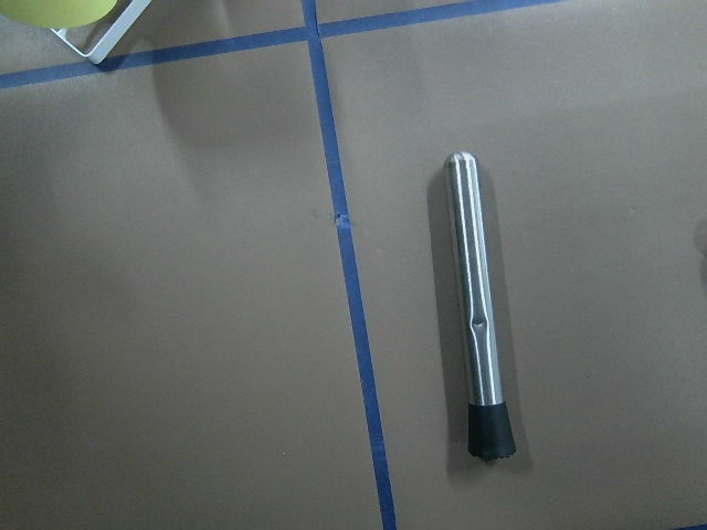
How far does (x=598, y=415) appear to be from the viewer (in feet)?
1.208

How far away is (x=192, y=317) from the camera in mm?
364

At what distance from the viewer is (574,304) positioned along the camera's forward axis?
0.367 metres

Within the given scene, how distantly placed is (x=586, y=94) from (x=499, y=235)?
118mm

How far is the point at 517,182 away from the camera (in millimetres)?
365

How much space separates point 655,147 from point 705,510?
0.871 feet

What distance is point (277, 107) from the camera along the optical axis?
36.3 centimetres

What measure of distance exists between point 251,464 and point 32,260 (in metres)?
0.212

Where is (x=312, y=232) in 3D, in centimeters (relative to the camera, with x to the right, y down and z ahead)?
(-3.0, -2.5, 36.4)

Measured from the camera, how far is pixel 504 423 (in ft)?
1.135

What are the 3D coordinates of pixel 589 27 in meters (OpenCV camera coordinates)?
(0.167, -0.171, 0.364)

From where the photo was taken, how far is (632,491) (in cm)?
36.9

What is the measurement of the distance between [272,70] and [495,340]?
9.62 inches

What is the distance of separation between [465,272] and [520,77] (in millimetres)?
145

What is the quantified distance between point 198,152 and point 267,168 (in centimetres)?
5.0

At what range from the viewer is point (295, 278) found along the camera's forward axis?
0.365 metres

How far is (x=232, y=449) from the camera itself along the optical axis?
0.366m

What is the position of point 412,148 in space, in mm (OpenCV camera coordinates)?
(41, -85, 364)
